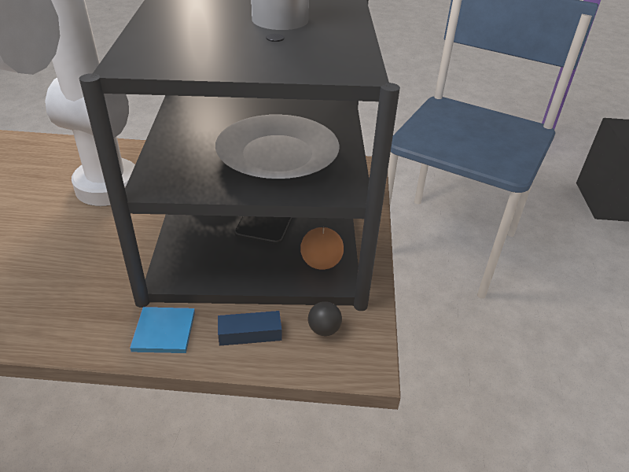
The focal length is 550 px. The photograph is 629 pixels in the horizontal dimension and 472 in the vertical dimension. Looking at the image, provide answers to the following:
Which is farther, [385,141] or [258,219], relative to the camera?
[258,219]

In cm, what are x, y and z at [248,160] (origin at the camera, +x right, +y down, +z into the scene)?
(-8.9, -10.1, 73.7)

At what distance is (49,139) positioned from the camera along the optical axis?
1.10 metres

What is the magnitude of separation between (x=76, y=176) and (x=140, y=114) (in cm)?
189.0

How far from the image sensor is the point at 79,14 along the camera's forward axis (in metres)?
0.77

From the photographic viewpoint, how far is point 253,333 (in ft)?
2.35

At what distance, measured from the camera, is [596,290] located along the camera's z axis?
1.89 meters

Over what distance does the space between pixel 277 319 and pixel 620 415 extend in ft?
4.08

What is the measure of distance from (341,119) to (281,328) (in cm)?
33.6

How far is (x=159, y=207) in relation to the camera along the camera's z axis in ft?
2.19

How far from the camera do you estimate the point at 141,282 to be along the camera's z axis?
29.19 inches

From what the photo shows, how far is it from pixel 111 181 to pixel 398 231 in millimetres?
1559

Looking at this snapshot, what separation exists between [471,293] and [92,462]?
48.73 inches

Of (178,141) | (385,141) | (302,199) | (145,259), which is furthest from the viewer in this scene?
(145,259)

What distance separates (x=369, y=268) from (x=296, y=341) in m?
0.14

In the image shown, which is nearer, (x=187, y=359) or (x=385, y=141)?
(x=385, y=141)

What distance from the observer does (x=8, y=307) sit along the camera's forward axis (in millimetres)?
758

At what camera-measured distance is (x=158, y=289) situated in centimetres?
77.3

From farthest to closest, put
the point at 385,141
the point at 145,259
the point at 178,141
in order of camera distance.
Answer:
the point at 145,259 > the point at 178,141 > the point at 385,141

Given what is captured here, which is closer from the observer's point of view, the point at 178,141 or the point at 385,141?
the point at 385,141

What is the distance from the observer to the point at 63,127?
2.886 ft

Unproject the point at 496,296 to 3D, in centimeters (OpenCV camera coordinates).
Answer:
(61.0, 20.4, 184.3)

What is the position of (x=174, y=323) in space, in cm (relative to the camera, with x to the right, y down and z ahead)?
(-18.8, 11.7, 73.7)
